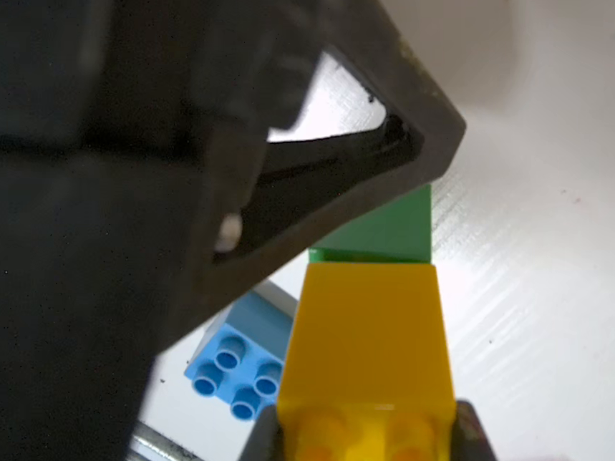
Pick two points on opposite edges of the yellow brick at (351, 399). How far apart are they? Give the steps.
Physical size ≈ 3.1 cm
Opposite edges: (278, 398), (454, 402)
Apparent size = √((454 - 278)² + (402 - 398)²) = 176 px
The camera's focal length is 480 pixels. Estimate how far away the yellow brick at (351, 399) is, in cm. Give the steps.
Distance from the camera = focal length × physical size / apparent size = 480 × 3.1 / 176 = 8.5 cm
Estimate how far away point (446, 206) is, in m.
0.155
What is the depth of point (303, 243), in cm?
9.1
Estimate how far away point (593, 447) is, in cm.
19.3
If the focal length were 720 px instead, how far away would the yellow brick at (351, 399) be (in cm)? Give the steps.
Distance from the camera = focal length × physical size / apparent size = 720 × 3.1 / 176 = 12.7 cm
